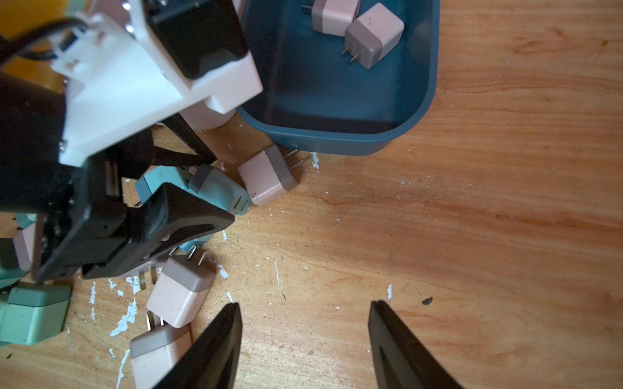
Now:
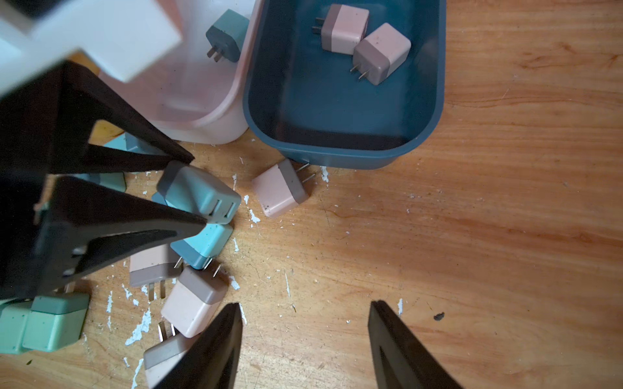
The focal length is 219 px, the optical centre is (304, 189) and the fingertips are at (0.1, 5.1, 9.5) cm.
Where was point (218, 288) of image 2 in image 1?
[205, 275]
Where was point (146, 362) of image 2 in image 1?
[132, 352]
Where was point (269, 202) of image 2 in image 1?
[257, 189]
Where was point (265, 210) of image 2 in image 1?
[253, 197]
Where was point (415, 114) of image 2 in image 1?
[407, 98]
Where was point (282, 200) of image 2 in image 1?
[270, 187]
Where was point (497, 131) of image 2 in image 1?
[488, 116]
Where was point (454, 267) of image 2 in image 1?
[443, 253]
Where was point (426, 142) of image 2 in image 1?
[418, 127]
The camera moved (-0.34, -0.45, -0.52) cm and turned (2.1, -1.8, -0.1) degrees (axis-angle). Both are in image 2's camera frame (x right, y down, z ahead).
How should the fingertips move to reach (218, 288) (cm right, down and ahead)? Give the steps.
In image 1: (205, 275)
Lens distortion: small
Corrected for the turn = (205, 275) rotated by (-2.1, 1.8, 0.1) degrees = (212, 283)
Shift in x = 212 − 218 = -6 px, too small to triangulate
Depth ≈ 20.9 cm
Right of the camera ≈ -8.2 cm
Down from the camera ≈ 8.8 cm
Offset = (right, down, depth) − fingertips = (-8.2, 8.8, 20.9) − (0.1, 5.1, 9.5) = (-8.3, 3.7, 11.4) cm
If I closed now, would that point be between the fingertips? no
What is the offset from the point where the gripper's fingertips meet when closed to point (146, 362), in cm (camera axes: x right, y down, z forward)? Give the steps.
In image 1: (132, 352)
Lens distortion: small
Corrected for the turn = (132, 352) rotated by (-2.1, 1.8, 0.1) degrees = (138, 360)
Shift in x = 138 − 146 = -8 px, too small to triangulate
Depth ≈ 19.2 cm
Right of the camera ≈ -14.0 cm
Down from the camera ≈ 14.2 cm
Offset = (right, down, depth) − fingertips = (-14.0, 14.2, 19.2) − (0.1, 5.1, 9.5) = (-14.1, 9.1, 9.7) cm
If I closed now, would that point be between the fingertips? no
